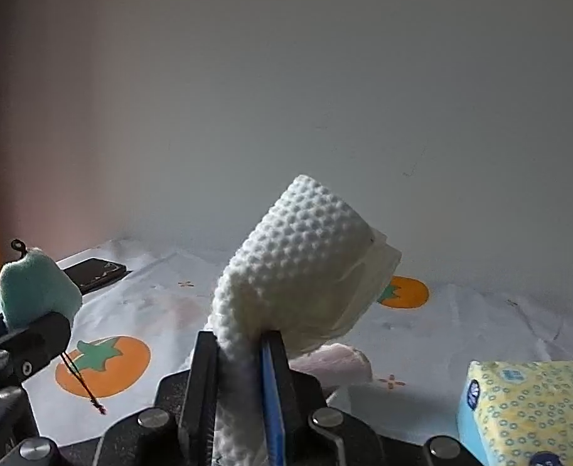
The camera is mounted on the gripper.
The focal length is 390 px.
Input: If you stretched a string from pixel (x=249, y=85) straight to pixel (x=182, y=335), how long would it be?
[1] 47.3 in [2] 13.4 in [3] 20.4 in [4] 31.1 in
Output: 2
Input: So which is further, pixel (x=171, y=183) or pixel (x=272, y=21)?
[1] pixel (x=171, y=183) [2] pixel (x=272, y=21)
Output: 1
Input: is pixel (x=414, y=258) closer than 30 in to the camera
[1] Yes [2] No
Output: 1
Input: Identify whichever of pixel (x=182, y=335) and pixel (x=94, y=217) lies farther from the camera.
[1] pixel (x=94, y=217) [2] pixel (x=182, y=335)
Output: 1
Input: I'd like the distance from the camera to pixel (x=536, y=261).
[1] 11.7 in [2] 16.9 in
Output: 2
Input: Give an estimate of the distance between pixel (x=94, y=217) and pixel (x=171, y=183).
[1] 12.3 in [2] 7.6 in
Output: 2
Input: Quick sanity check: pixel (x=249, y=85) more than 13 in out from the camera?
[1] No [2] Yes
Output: 2
